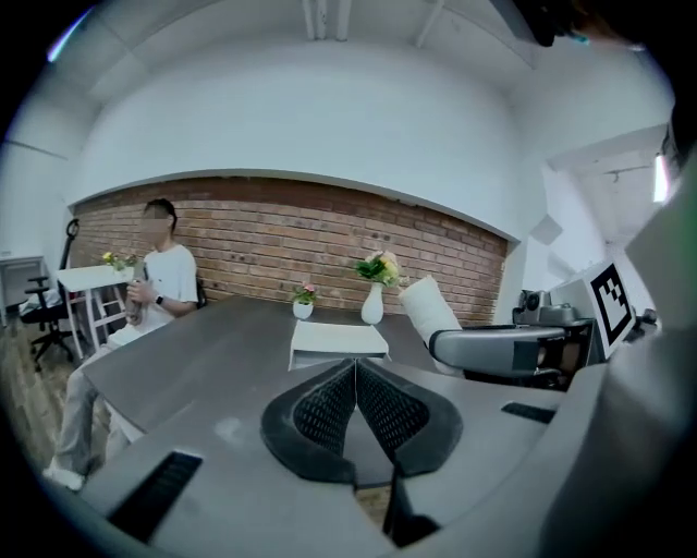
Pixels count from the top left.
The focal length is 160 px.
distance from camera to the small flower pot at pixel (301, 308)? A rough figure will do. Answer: 70 cm
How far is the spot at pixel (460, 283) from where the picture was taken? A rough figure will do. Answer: 103 cm
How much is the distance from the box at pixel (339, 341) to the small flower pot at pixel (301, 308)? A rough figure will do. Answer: 33 cm
